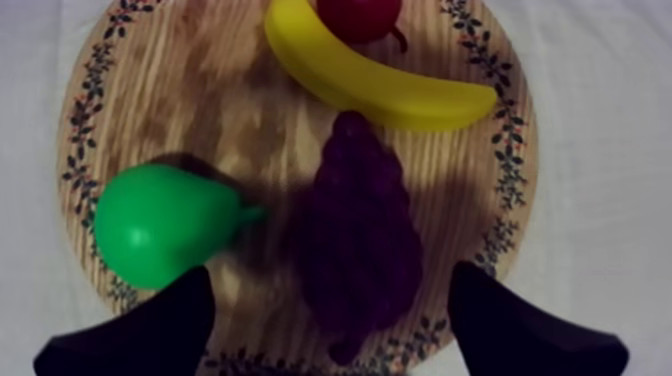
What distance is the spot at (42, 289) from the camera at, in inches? 8.2
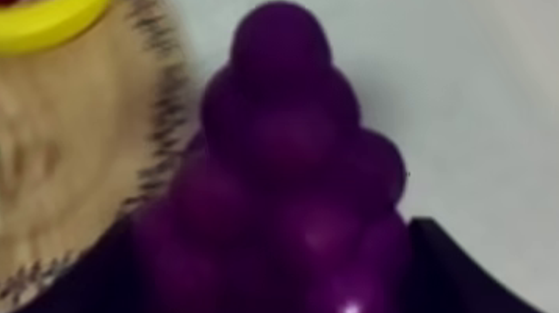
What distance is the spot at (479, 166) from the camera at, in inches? 17.9
